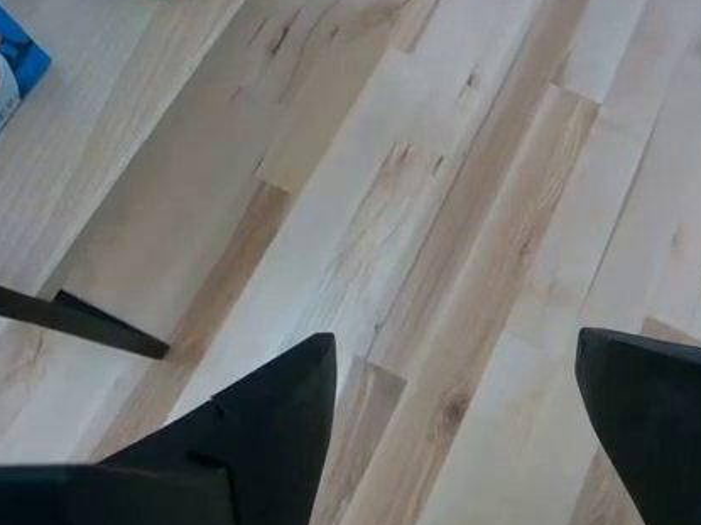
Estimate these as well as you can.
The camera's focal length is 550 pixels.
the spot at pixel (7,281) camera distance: 10 in
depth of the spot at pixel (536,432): 14 in
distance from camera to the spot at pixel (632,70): 17 in
